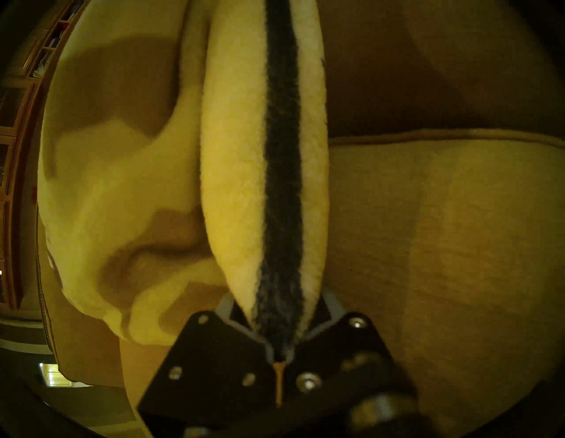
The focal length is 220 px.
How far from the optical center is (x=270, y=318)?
0.232 feet

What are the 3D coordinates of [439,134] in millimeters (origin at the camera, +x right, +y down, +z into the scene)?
(83, -45, 102)

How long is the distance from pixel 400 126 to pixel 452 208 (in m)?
0.07

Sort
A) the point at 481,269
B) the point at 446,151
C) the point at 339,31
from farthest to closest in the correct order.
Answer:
1. the point at 339,31
2. the point at 446,151
3. the point at 481,269

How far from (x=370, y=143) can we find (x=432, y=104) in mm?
40

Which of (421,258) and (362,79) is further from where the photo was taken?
(362,79)

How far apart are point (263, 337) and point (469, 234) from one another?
0.08m

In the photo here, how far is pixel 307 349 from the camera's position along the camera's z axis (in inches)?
2.55

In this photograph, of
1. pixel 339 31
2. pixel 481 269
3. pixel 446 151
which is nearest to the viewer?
pixel 481 269

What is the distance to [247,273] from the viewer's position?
0.08 m

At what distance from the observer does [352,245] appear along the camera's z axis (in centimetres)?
9.8

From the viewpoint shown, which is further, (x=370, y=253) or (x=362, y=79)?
(x=362, y=79)

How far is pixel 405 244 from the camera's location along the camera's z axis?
0.09 meters

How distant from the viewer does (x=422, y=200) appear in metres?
0.09

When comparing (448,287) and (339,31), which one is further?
(339,31)

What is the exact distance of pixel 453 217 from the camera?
77 millimetres

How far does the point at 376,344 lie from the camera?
2.57 inches

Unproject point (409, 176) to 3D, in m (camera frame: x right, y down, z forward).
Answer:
(0.059, -0.020, 0.095)

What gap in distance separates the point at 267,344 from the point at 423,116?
139 mm

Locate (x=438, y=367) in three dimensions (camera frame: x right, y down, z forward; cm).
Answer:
(5.6, 5.3, 6.4)

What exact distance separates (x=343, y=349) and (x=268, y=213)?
0.05 metres

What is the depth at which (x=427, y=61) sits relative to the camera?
3.75 inches

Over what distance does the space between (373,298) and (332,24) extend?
0.16m
